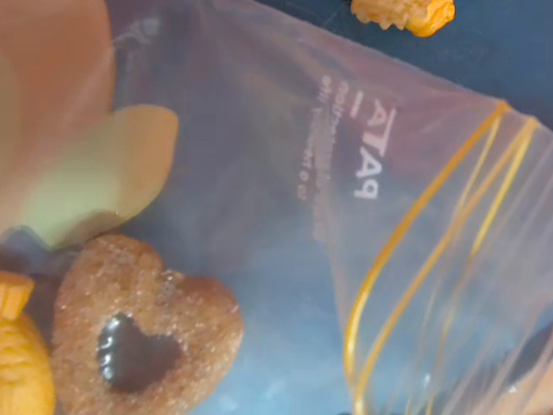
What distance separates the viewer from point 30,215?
16.1cm

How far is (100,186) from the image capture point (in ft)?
0.551

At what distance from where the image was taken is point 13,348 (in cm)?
15.2

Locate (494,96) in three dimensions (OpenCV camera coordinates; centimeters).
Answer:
(11.1, -5.3, 25.1)

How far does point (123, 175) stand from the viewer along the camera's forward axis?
171 mm

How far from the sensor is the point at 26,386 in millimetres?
155

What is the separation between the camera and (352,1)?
202 mm

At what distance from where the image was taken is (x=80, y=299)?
0.164 m

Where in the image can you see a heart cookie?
[144,341]

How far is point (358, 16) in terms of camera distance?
0.205 metres

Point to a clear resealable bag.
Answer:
(283, 144)

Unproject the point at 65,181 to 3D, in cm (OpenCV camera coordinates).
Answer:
(-5.7, -0.8, 16.4)
